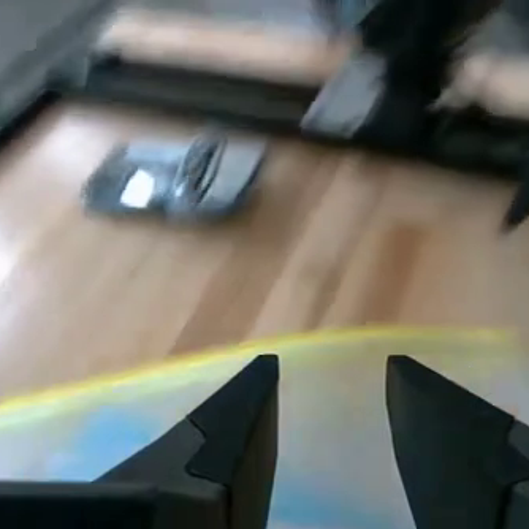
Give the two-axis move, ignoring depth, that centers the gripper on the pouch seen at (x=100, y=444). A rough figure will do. Roughly 13 centimetres to the left and 14 centimetres down.
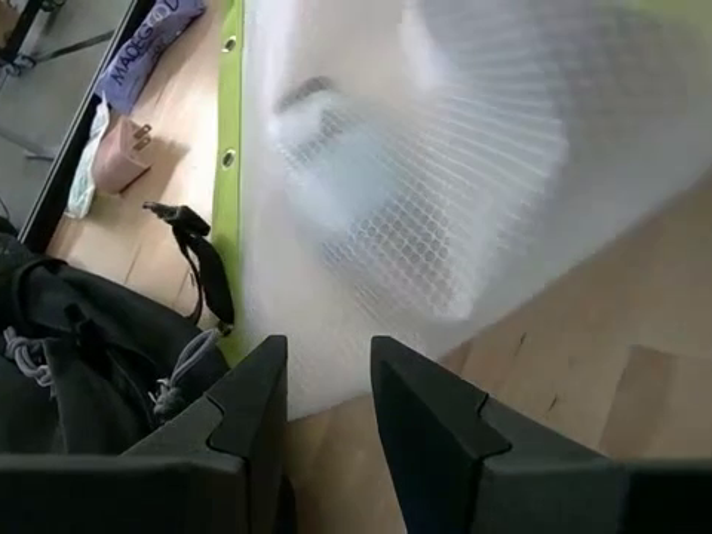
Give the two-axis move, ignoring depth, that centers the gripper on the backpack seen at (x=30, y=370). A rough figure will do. Roughly 15 centimetres to the left and 9 centimetres down.
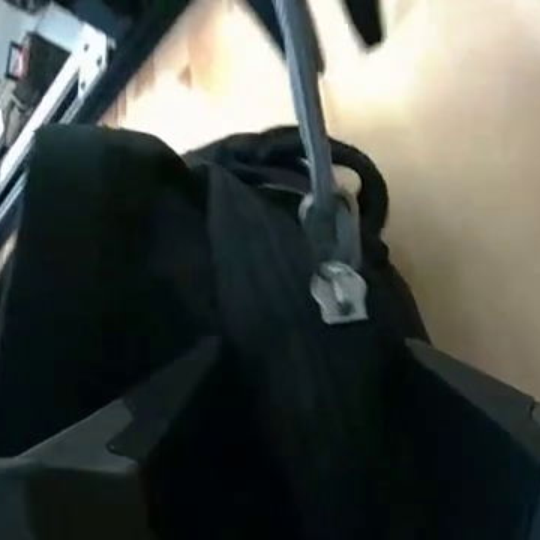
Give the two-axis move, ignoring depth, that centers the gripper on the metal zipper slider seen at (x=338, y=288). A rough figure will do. Roughly 0 centimetres to the right and 2 centimetres up.
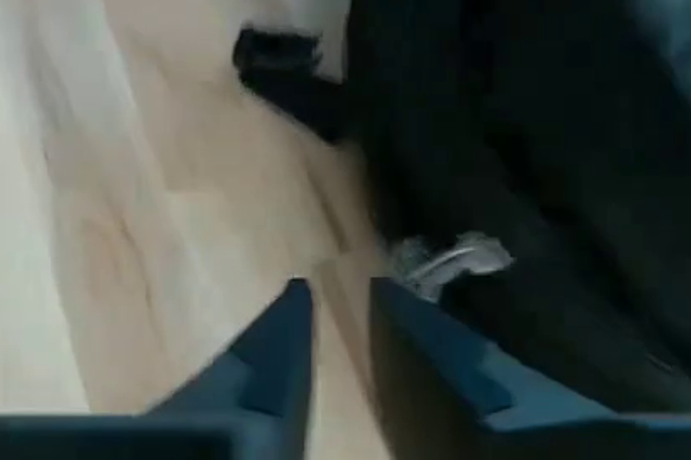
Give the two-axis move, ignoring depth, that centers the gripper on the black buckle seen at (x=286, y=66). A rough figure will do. Roughly 1 centimetre to the left and 3 centimetres up.
